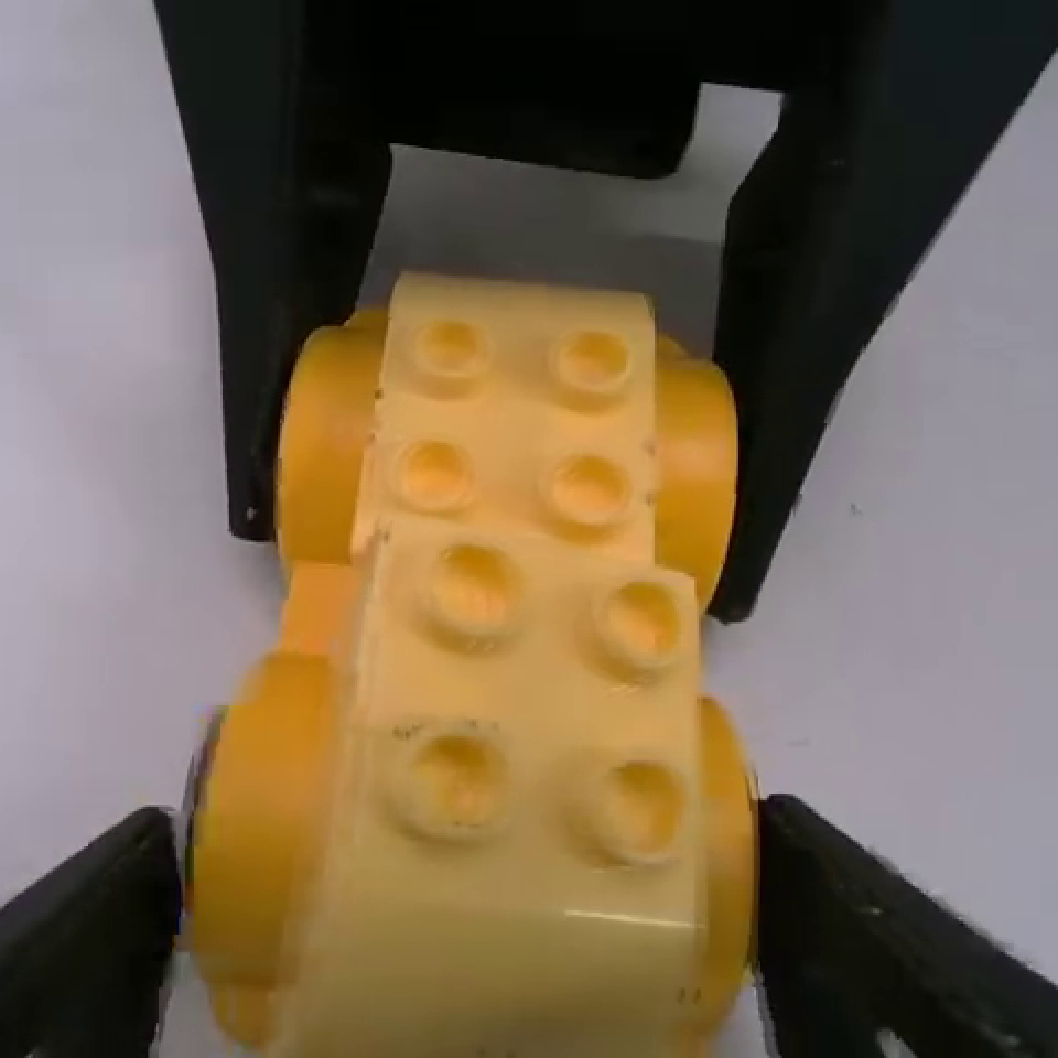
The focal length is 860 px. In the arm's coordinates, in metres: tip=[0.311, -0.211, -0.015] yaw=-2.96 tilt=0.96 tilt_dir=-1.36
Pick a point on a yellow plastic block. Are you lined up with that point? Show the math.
Yellow plastic block: pixel (508, 904)
Where the gripper would land, going straight down: (464, 849)
Gap right in the picture ≈ 0.005 m
Gap up in the picture ≈ -0.008 m
Picture right, in the arm's axes = (cos(yaw), sin(yaw)) = (cos(-2.96), sin(-2.96)) = (-0.984, -0.181)
Picture up, in the arm's axes = (-sin(yaw), cos(yaw)) = (0.181, -0.984)
Move = gap right × picture right + gap up × picture up = 0.005 × (-0.984, -0.181) + (-0.008) × (0.181, -0.984) = (-0.006, 0.007) m
New position = tip + move = (0.311, -0.211) + (-0.006, 0.007) = (0.305, -0.204) m
Length of the move = √((-0.006)² + 0.007²) = 0.009 m
Lined up (within 0.02 m)? 0.009 < 0.02, so yes
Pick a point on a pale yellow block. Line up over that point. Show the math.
Pale yellow block: pixel (516, 386)
Where the gripper would land, going straight down: (464, 849)
Gap right in the picture ≈ 0.007 m
Gap up in the picture ≈ 0.048 m
Picture right, in the arm's axes = (cos(yaw), sin(yaw)) = (cos(-2.96), sin(-2.96)) = (-0.984, -0.181)
Picture up, in the arm's axes = (-sin(yaw), cos(yaw)) = (0.181, -0.984)
Move = gap right × picture right + gap up × picture up = 0.007 × (-0.984, -0.181) + 0.048 × (0.181, -0.984) = (0.002, -0.048) m
New position = tip + move = (0.311, -0.211) + (0.002, -0.048) = (0.313, -0.259) m
Length of the move = √(0.002² + (-0.048)²) = 0.048 m
Lined up before moving (within 0.02 m)? 0.048 ≥ 0.02, so no
